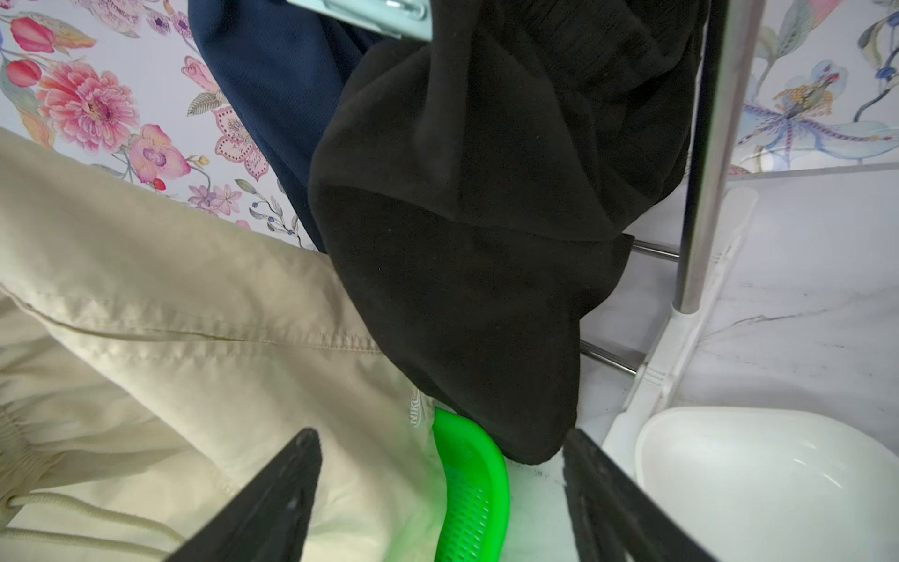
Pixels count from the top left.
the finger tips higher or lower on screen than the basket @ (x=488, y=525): higher
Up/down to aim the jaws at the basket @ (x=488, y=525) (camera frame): down
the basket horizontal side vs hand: right
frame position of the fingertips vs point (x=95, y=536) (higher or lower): higher
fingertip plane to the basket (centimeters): 8.6
